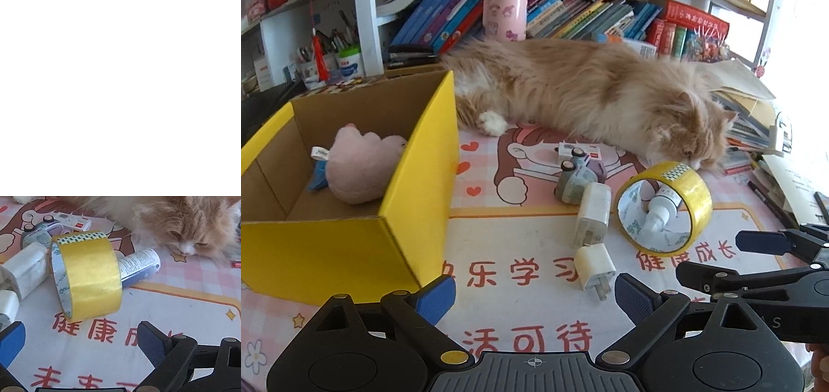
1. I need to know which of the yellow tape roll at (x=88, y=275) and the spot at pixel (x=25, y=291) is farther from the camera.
the spot at pixel (x=25, y=291)
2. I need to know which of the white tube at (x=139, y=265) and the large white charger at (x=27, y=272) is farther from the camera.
the white tube
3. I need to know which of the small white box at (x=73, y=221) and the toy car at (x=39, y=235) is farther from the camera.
the small white box
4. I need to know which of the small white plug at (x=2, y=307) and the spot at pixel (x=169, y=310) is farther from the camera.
the spot at pixel (x=169, y=310)
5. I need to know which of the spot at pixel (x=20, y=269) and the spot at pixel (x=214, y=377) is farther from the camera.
the spot at pixel (x=20, y=269)
